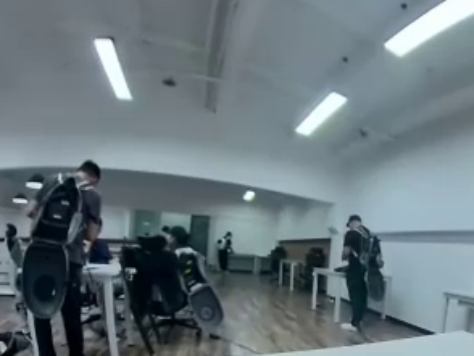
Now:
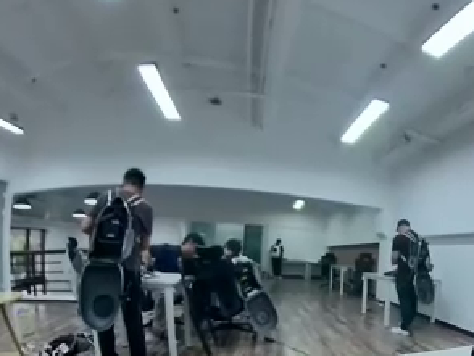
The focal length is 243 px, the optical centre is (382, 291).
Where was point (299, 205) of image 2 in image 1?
[249, 196]
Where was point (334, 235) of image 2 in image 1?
[284, 229]
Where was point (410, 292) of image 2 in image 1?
[361, 288]
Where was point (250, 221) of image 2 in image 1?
[197, 211]
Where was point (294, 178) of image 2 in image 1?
[246, 167]
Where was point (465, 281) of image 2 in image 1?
[415, 278]
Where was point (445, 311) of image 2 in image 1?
[396, 308]
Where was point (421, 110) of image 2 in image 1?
[380, 107]
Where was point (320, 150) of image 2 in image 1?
[274, 141]
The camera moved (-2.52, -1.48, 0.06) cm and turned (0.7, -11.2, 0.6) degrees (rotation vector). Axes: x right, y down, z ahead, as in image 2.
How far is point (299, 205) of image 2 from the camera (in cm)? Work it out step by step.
Same point in image 1: (249, 196)
Lens distortion: too large to triangulate
Depth by eye ≈ 535.7 cm
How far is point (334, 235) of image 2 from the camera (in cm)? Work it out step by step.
Same point in image 1: (284, 229)
Lens distortion: too large to triangulate
Depth by eye ≈ 583.7 cm
